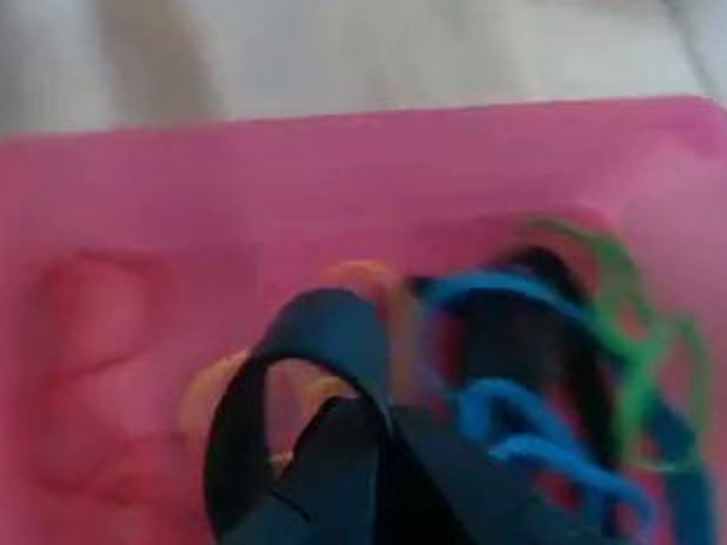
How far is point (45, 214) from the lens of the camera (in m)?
0.222

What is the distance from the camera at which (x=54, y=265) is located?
0.255 metres

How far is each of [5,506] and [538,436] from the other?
0.173m

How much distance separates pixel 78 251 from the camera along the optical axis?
0.253 meters

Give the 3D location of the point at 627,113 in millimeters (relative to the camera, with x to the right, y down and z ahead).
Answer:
(91, -55, 271)

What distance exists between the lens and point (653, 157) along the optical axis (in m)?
0.294

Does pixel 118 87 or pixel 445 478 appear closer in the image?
pixel 445 478

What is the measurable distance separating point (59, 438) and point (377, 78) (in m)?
0.194

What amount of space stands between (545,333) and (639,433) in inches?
1.94

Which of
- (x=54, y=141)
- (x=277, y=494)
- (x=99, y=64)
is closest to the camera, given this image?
(x=277, y=494)

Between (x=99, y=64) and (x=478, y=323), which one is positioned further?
(x=99, y=64)

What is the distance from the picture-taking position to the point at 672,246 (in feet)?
1.020

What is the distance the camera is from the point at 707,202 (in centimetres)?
29.5

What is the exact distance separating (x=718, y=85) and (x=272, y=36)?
0.726 ft

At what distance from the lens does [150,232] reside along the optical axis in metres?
0.254

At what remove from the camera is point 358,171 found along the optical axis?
254 millimetres

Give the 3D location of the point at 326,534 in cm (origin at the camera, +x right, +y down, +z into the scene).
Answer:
(-0.3, 2.3, 6.5)

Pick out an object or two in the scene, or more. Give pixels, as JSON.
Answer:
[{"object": "black rubber band", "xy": [253, 377]}]
